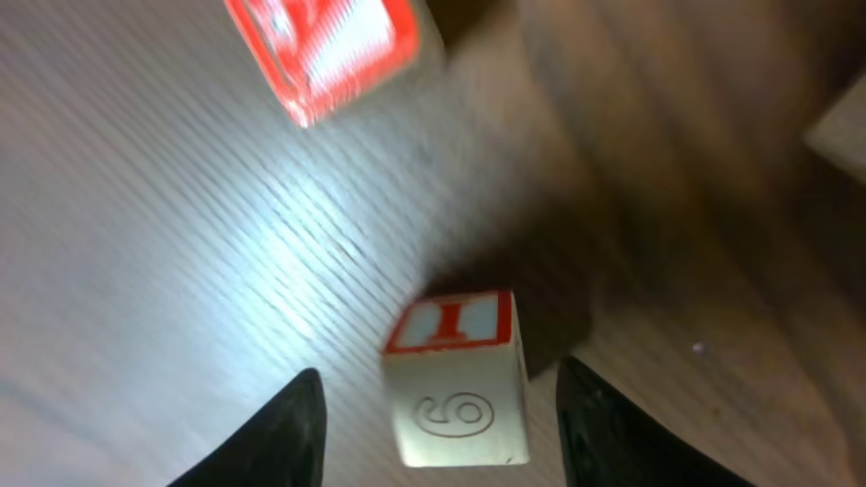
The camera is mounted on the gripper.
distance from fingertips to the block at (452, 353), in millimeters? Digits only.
14
